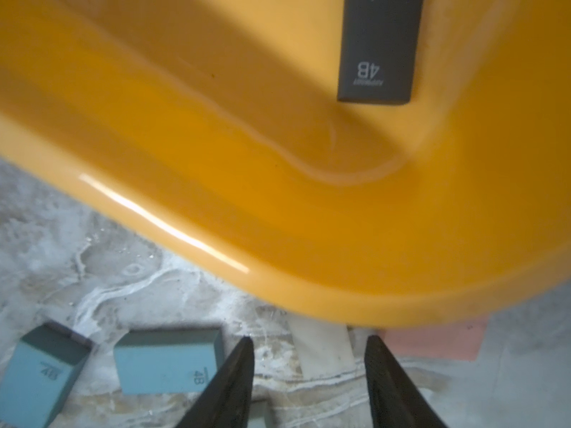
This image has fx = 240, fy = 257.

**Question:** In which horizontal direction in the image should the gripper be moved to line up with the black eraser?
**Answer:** Right.

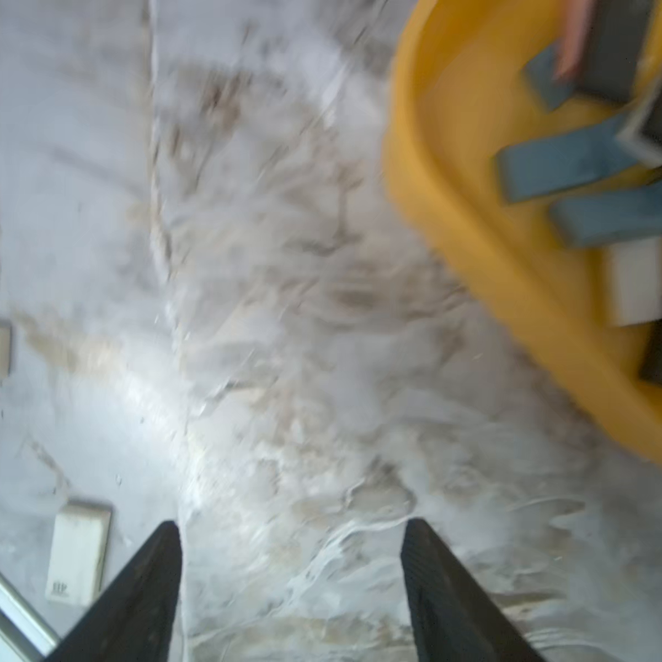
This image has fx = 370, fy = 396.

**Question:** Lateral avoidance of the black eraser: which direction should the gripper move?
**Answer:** Left.

